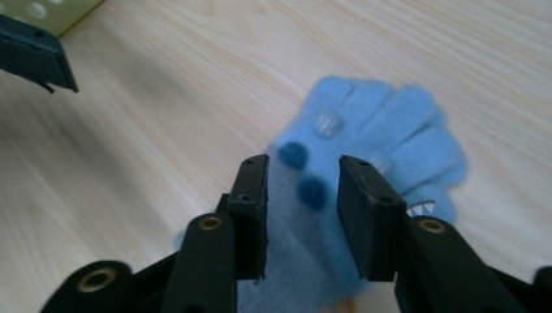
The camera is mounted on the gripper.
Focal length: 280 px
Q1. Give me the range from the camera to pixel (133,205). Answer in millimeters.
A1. 158 millimeters.

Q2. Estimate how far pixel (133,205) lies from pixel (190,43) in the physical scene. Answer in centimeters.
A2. 11.0 centimeters.

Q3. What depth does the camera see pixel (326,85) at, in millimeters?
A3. 147 millimeters.

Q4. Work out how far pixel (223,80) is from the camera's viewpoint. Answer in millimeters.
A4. 175 millimeters.

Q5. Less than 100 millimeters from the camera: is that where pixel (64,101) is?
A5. No.

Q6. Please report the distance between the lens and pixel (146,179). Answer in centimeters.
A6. 16.2 centimeters.

